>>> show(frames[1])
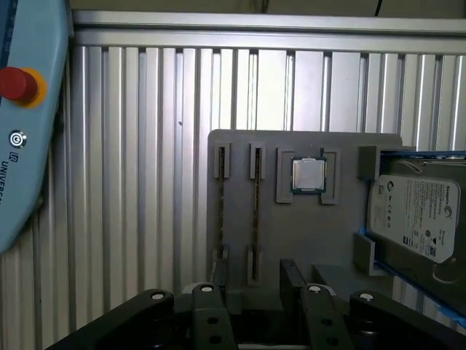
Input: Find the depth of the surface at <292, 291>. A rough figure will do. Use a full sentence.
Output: The surface at <292, 291> appears at a camera distance of 12 centimetres.
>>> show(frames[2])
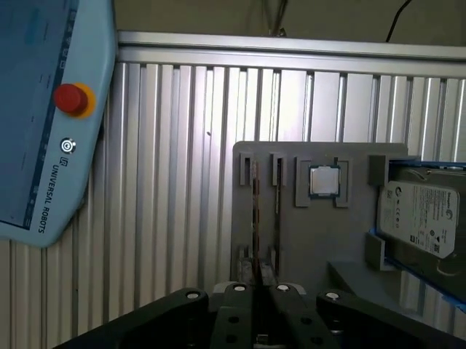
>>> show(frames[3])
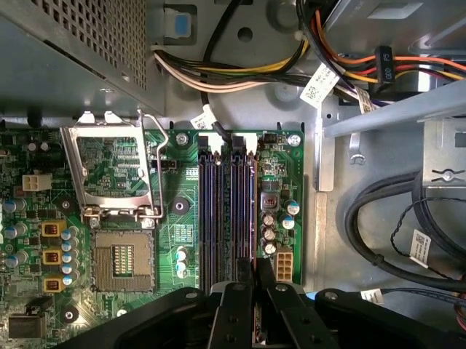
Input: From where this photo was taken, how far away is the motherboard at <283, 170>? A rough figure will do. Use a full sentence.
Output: From the viewpoint of this photo, the motherboard at <283, 170> is 19 centimetres away.
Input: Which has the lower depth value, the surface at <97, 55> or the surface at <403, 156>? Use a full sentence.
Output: Between the surface at <97, 55> and the surface at <403, 156>, the one closer to the camera is the surface at <97, 55>.
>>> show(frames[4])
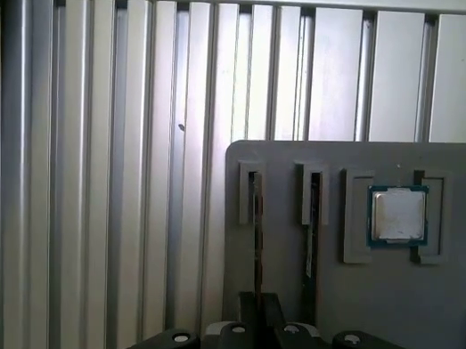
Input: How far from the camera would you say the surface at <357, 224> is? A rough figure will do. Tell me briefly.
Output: The surface at <357, 224> is at a depth of 21 centimetres.
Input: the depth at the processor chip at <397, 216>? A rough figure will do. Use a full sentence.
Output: In camera coordinates, the processor chip at <397, 216> has a depth of 21 centimetres.
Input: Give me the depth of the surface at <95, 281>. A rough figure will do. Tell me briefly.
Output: The scene depth at the surface at <95, 281> is 23 centimetres.
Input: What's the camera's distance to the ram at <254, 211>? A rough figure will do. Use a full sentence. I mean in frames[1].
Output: From where the picture was taken, the ram at <254, 211> is about 30 centimetres away.
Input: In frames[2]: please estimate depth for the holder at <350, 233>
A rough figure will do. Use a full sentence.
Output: The holder at <350, 233> has a depth from the camera of 34 centimetres.
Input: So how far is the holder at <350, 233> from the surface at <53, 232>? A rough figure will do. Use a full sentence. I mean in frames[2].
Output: A string stretched from the holder at <350, 233> to the surface at <53, 232> would measure 34 centimetres.
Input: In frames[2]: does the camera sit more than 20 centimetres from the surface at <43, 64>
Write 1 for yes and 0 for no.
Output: 1
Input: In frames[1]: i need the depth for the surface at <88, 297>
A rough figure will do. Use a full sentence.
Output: The camera is separated from the surface at <88, 297> by 32 centimetres.
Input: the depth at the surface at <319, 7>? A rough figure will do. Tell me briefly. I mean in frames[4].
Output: The surface at <319, 7> is at a depth of 23 centimetres.
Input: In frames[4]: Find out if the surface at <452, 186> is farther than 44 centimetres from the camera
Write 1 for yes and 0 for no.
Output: 0
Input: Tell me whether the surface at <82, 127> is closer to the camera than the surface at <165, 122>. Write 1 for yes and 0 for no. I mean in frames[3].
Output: 1
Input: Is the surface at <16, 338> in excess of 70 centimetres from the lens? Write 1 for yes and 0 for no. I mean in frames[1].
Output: 0
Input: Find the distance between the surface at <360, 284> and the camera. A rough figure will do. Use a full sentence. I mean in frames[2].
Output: Looking through the camera, the surface at <360, 284> is about 28 centimetres away.
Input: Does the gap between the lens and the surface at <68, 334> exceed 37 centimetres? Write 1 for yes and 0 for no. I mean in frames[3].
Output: 0
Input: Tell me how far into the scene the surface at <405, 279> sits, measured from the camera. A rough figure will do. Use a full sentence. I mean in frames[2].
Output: In camera coordinates, the surface at <405, 279> has a depth of 35 centimetres.
